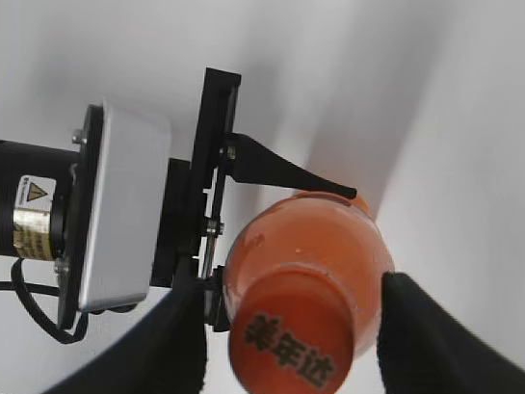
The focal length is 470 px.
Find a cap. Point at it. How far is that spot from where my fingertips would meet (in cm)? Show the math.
Where the fingertips would meet: pixel (293, 312), depth ≈ 12.1 cm
Cap: pixel (292, 327), depth ≈ 10.7 cm
Forward = object depth − fingertip depth = 10.7 − 12.1 = -1.4 cm
Right of the fingertips ≈ 0.0 cm
Down from the fingertips ≈ 0.0 cm
Distance = √(forward² + right² + down²) = √((-1.4)² + 0.0² + 0.0²) = 1.4 cm
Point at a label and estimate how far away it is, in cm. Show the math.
Location: (36, 190)
Edges: (32, 258), (36, 176)
Apparent size = √((36 − 32)² + (258 − 176)²) = 82 px
True size ≈ 3.8 cm
Depth = focal length × true size ÷ apparent size = 470 × 3.8 ÷ 82 = 21.8 cm
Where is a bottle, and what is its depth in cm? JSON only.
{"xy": [311, 325], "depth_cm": 10.8}
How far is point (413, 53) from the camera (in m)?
0.317
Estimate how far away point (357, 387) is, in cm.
34.7
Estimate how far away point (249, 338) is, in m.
0.108
